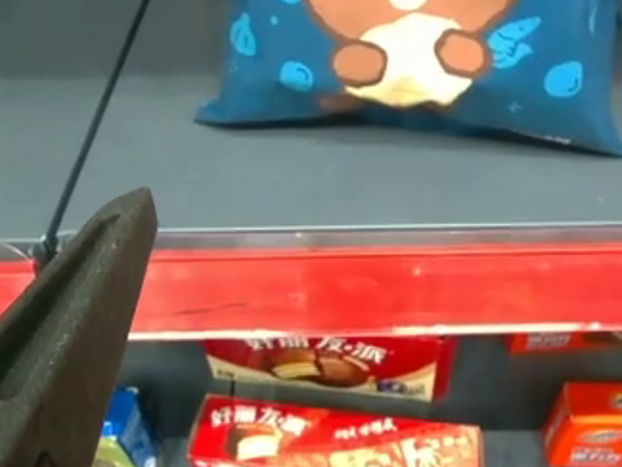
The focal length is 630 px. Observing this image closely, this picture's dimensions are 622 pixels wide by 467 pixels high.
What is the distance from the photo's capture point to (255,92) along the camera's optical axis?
0.945ft

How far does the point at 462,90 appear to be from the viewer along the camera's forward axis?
266 mm

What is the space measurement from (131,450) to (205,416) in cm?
8.0

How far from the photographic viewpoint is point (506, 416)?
0.637m

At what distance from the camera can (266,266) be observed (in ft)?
0.895

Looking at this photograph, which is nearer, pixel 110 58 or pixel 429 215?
pixel 429 215

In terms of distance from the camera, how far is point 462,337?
0.692 metres

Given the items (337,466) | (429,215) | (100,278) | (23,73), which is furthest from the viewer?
(337,466)

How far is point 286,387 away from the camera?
2.200 ft

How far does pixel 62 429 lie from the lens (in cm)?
8.3

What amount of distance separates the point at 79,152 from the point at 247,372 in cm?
41.6

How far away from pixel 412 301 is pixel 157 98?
0.168m

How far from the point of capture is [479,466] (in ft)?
1.646

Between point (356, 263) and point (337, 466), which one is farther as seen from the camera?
point (337, 466)

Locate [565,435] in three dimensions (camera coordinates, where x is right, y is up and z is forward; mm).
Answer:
(236, -187, 564)

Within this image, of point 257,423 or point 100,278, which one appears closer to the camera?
point 100,278

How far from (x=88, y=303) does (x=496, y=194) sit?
220 mm

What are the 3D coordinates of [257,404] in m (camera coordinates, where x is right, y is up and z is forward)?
(-0.046, -0.149, 0.549)

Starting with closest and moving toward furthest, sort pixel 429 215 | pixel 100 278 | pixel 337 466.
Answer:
1. pixel 100 278
2. pixel 429 215
3. pixel 337 466

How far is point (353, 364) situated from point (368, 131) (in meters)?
0.372

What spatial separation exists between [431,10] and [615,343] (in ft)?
1.748

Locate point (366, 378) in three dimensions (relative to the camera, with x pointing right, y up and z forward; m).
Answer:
(0.058, -0.148, 0.642)

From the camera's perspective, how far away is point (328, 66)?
26.6cm
